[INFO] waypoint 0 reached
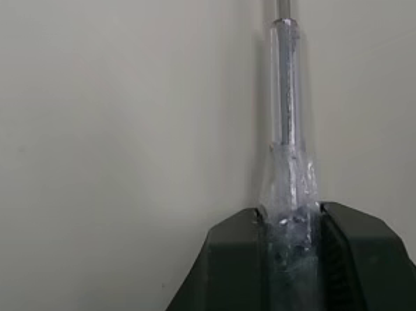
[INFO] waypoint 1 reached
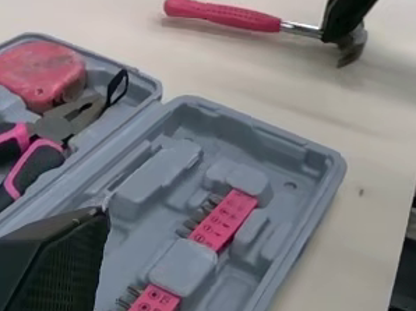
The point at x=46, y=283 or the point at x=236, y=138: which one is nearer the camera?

point at x=46, y=283

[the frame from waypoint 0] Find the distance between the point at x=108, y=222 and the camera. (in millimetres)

107

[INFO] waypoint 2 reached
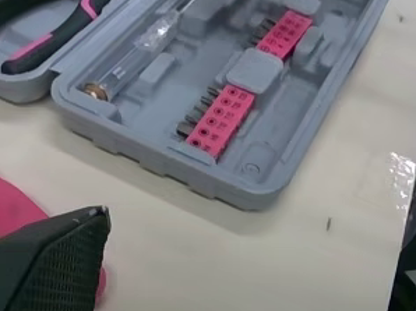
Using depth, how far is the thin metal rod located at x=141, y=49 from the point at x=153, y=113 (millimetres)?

43

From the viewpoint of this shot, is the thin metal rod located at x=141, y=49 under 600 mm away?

yes

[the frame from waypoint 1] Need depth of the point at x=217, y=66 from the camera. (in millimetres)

429

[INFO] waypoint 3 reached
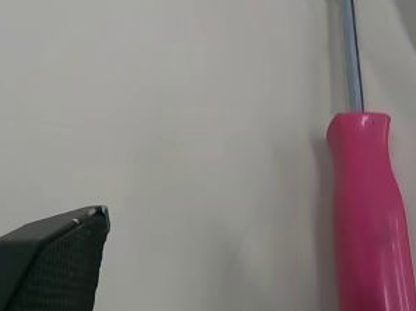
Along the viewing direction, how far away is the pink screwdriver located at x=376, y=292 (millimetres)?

137

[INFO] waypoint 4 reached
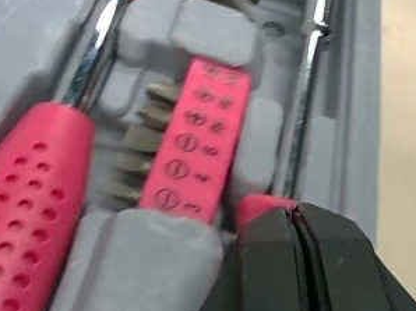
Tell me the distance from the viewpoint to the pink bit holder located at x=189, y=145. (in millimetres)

122

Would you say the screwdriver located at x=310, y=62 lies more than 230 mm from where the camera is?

no

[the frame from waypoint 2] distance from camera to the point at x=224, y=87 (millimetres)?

272

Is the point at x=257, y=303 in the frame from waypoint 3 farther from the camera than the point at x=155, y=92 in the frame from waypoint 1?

no

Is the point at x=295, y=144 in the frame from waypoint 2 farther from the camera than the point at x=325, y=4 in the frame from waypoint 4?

yes

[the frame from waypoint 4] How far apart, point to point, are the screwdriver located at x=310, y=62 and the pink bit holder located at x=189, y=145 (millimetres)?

47

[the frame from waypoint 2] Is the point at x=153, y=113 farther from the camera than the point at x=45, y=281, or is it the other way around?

point at x=153, y=113

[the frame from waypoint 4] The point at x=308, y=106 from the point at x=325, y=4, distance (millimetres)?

36

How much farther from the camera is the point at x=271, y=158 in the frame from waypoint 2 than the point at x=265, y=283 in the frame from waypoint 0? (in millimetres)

181

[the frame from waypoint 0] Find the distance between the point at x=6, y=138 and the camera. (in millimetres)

113

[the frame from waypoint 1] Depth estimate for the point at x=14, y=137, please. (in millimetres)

305

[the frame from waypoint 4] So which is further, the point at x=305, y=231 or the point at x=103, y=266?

point at x=103, y=266

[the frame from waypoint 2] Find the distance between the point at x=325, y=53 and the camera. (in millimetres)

296

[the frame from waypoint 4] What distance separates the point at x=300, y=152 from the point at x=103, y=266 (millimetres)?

56

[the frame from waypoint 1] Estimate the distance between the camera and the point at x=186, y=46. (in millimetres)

450

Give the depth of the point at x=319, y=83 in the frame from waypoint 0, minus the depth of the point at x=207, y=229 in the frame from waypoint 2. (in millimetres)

-121

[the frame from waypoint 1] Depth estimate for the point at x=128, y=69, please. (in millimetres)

373

